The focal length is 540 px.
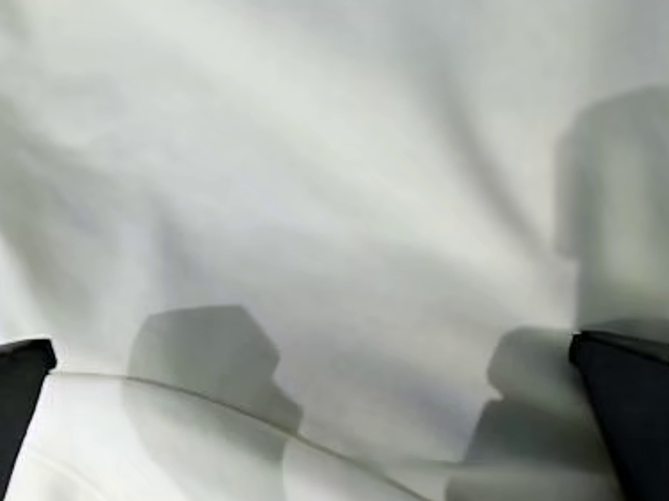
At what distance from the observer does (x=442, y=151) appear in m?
0.095

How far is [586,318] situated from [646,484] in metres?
0.031

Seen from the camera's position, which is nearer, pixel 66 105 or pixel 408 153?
pixel 408 153

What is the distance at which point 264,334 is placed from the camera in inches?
4.19

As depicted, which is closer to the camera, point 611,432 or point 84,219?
point 611,432

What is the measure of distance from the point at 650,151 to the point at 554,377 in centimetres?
4.2

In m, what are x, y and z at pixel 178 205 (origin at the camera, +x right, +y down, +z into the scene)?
(-0.033, -0.009, 0.118)

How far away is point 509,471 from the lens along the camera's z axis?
86 mm

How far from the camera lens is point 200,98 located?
12.4 centimetres

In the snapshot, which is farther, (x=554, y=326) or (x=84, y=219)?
(x=84, y=219)

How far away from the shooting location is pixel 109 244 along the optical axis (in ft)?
0.406

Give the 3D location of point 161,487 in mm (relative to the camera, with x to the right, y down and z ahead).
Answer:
(-35, 48, 104)

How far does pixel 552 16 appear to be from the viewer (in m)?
0.099

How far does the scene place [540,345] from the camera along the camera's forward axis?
3.46 inches

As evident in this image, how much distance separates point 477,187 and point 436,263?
14 millimetres

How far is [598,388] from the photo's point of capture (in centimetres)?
8.0

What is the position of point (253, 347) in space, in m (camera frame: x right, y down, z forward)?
(-0.016, 0.019, 0.106)

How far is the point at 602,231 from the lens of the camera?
0.318 feet

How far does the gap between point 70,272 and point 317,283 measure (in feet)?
0.198

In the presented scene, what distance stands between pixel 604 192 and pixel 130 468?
106 millimetres
